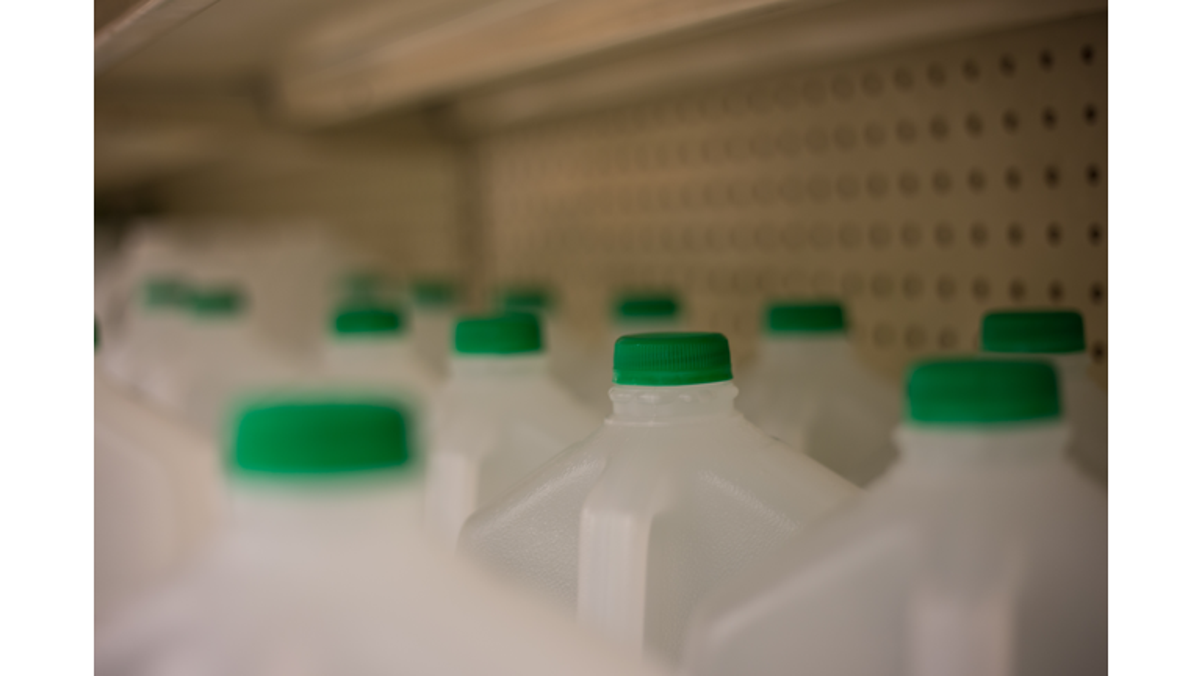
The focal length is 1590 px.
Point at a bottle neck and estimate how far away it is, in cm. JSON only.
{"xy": [980, 445], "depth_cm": 41.4}
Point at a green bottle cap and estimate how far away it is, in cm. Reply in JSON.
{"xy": [320, 438], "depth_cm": 39.0}
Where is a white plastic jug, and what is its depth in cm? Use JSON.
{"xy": [656, 496], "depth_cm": 47.1}
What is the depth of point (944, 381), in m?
0.412
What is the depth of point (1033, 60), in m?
0.668
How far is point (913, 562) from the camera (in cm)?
41.2
